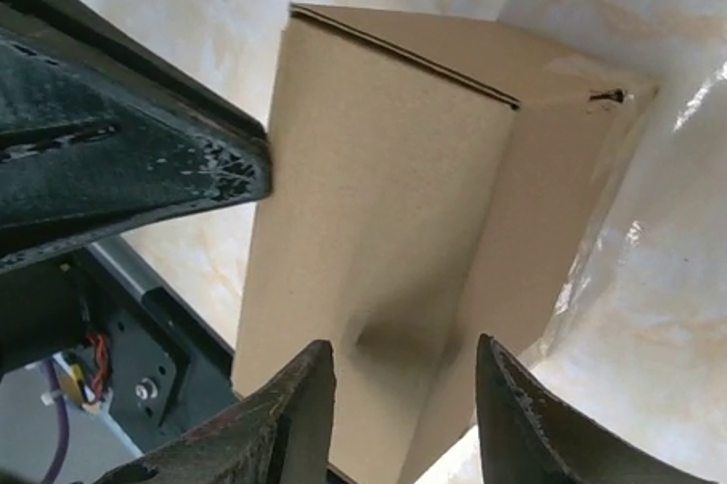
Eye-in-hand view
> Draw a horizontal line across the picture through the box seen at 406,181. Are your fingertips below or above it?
below
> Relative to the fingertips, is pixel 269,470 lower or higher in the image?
lower
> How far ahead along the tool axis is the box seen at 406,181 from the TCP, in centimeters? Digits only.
1.8
